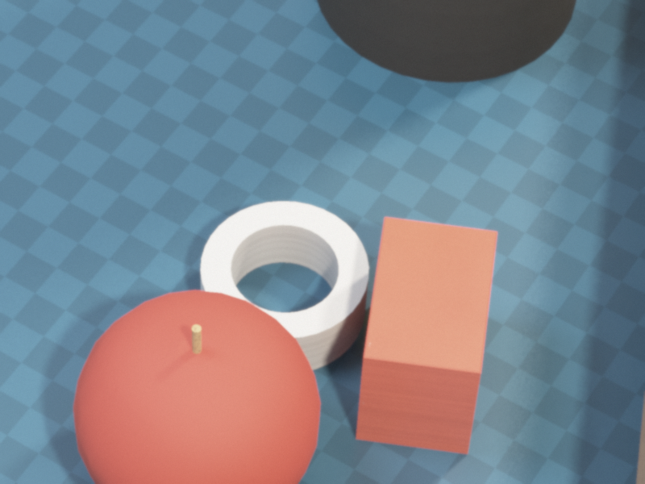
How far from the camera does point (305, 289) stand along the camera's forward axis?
2.437ft

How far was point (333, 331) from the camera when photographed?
0.715 m

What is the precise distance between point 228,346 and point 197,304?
0.018 m

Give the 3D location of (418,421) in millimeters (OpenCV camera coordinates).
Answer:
(27, 51, 700)

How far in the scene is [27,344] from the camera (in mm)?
727

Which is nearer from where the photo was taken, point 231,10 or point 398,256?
point 398,256

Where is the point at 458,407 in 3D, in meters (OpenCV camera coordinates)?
(0.038, 0.047, 0.691)

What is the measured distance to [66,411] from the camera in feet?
2.343

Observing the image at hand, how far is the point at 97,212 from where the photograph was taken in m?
0.757

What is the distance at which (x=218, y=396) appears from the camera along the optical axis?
64.8 cm

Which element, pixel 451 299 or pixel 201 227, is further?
pixel 201 227

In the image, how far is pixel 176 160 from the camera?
2.528 feet

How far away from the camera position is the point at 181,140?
2.543 ft

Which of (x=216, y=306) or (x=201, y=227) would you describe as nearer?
(x=216, y=306)

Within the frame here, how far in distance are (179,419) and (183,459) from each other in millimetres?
11

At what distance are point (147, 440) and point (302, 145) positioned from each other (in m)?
0.158

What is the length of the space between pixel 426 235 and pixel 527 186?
0.251 feet
